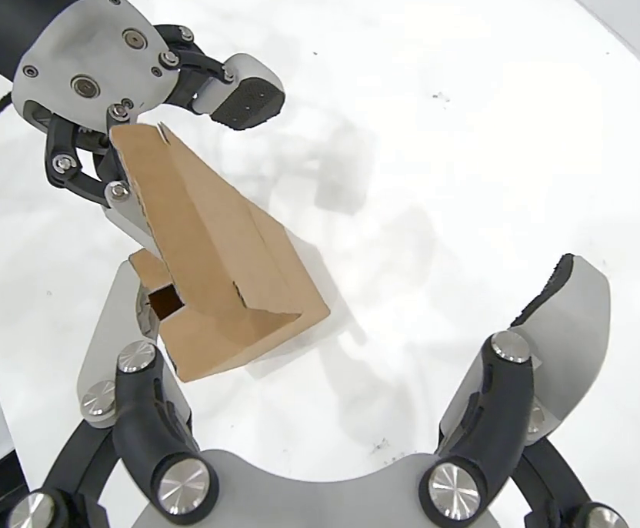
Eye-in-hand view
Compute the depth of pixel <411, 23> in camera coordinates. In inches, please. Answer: The camera is 11.4 in from pixel <411, 23>.
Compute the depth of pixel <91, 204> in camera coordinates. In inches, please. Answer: The camera is 13.3 in from pixel <91, 204>.
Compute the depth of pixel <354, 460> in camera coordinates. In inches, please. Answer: The camera is 10.2 in from pixel <354, 460>.
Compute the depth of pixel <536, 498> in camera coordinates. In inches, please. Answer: The camera is 3.0 in from pixel <536, 498>.
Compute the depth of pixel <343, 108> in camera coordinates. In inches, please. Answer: The camera is 11.6 in from pixel <343, 108>.
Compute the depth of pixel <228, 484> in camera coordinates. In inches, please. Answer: The camera is 2.5 in from pixel <228, 484>.
